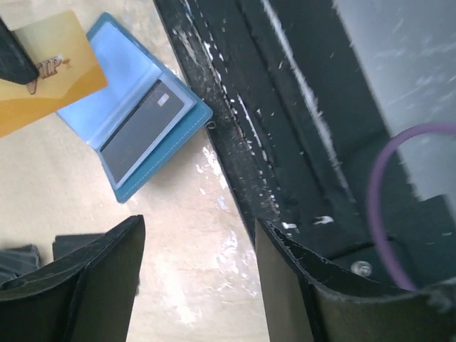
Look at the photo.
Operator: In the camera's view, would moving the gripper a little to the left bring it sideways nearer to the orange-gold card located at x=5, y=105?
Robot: Yes.
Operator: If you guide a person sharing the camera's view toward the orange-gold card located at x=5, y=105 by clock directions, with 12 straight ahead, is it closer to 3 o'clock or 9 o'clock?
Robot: 9 o'clock.
